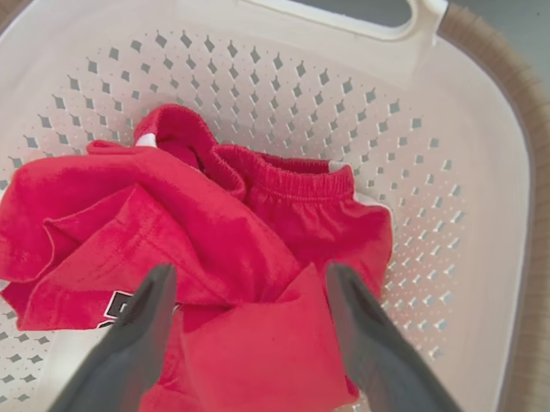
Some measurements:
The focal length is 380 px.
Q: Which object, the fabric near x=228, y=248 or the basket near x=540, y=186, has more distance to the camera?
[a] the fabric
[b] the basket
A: [a]
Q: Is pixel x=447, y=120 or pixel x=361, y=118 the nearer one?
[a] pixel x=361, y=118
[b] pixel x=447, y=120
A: [b]
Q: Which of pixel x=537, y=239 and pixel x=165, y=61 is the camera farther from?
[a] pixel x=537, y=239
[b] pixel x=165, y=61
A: [b]
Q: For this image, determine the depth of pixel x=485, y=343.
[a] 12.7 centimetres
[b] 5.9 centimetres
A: [a]
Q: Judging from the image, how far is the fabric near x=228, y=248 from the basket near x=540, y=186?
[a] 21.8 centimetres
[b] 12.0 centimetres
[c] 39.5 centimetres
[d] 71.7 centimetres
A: [b]
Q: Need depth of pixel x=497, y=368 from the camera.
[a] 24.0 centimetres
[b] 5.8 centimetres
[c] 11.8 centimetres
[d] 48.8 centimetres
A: [c]
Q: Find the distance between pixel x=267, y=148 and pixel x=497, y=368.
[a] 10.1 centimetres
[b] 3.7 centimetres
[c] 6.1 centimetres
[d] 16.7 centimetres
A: [d]
